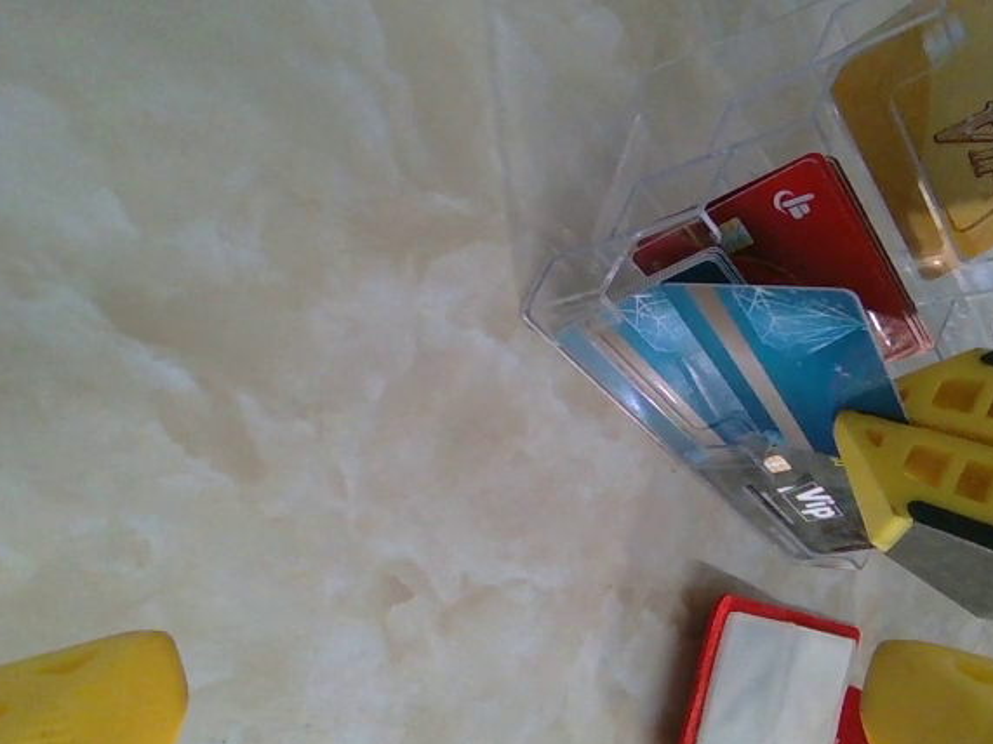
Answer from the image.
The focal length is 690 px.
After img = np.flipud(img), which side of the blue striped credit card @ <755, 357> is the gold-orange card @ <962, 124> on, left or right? right
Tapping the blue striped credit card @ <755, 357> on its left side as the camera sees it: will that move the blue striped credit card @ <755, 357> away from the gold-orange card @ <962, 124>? no
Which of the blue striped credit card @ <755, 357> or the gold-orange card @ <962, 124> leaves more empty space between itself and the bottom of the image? the gold-orange card
